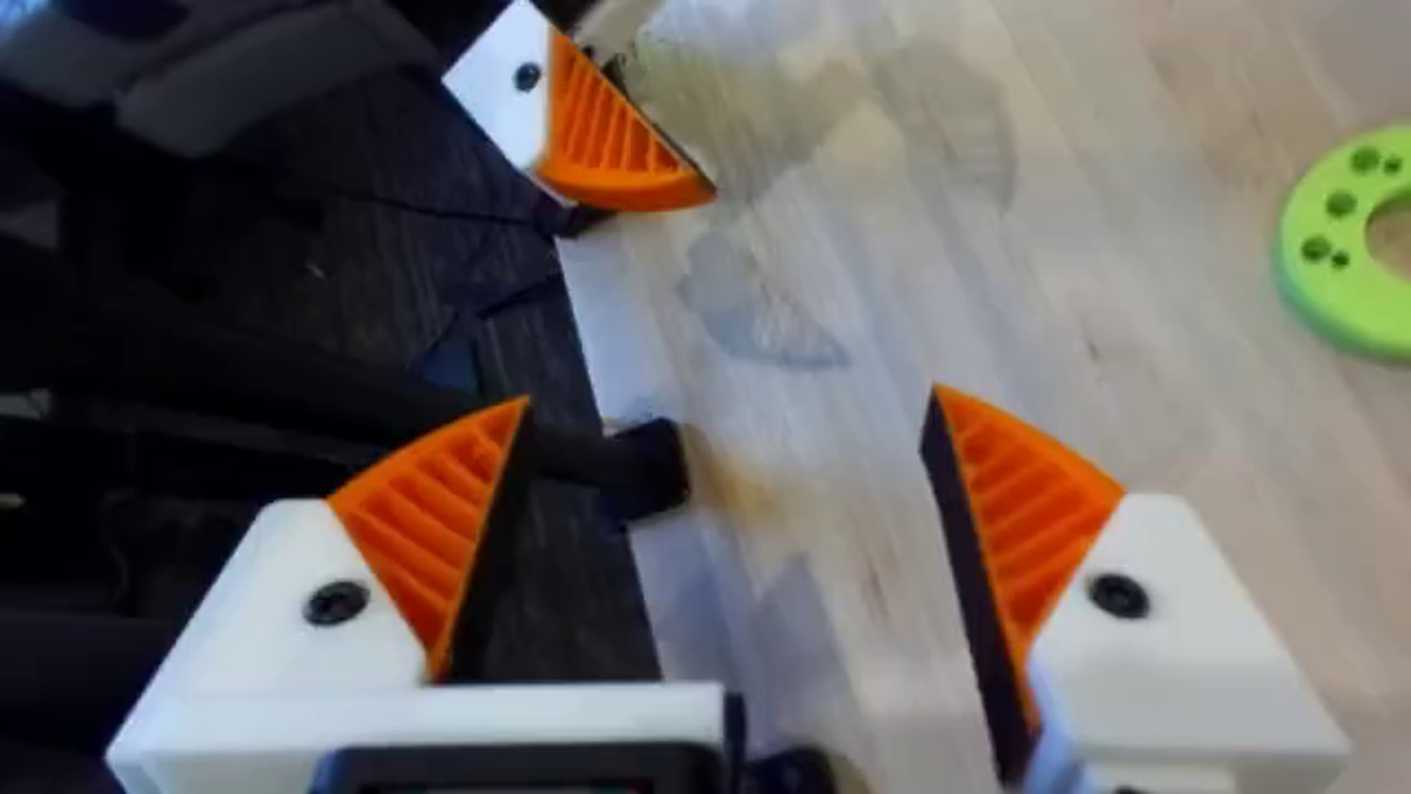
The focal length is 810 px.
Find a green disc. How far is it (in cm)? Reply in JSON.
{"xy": [1345, 290], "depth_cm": 30.2}
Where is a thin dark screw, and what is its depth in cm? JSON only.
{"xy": [336, 605], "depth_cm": 11.8}
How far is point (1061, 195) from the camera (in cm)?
37.0
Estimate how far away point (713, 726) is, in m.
0.095
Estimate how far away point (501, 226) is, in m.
1.624
